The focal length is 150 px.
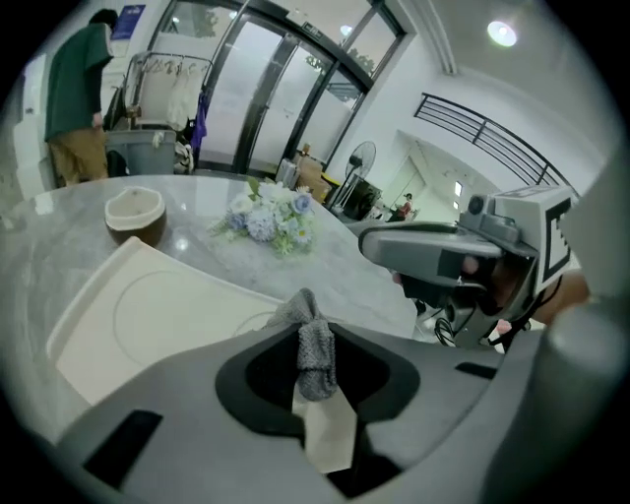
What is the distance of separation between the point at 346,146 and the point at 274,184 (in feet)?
10.387

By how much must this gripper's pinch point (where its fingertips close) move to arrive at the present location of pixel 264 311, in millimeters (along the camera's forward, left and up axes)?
(17, 52, 0)

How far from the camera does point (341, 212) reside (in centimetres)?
291.7

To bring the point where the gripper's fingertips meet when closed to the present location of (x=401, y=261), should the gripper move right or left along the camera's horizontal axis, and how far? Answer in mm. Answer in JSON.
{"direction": "right", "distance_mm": 57}

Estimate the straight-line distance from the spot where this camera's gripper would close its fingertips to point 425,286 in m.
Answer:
0.114

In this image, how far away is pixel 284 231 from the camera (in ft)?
0.907

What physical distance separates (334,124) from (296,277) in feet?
10.888

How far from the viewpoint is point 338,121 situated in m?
2.342

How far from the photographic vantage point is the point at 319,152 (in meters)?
2.685

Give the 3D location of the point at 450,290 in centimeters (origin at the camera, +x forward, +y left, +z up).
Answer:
(12.0, -14.3, -4.0)

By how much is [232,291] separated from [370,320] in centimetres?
26.0

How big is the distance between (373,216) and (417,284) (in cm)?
340.8

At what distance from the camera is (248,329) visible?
11.2 centimetres

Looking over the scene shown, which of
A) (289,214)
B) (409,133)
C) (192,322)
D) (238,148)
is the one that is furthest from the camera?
(409,133)

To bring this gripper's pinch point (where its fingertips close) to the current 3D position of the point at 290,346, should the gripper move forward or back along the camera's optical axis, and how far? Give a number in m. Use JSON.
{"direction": "back", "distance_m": 0.030}

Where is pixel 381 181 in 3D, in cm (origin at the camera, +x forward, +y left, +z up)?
(364.3, -187.2, 194.7)

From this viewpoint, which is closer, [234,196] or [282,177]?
[234,196]

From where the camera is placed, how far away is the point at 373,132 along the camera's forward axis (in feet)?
8.297

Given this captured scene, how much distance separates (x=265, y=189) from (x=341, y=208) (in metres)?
2.845

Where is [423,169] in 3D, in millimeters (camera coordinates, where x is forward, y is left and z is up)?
(3506, -3304, 2477)

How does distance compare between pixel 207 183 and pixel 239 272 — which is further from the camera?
pixel 207 183

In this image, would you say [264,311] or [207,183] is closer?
[264,311]

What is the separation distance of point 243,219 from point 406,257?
0.272m

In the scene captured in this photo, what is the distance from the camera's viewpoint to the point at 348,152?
2.652 meters

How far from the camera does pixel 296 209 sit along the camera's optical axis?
271 mm

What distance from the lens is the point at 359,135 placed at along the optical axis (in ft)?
8.103

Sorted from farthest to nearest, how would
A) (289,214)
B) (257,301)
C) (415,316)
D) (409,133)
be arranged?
(409,133) > (415,316) > (289,214) > (257,301)
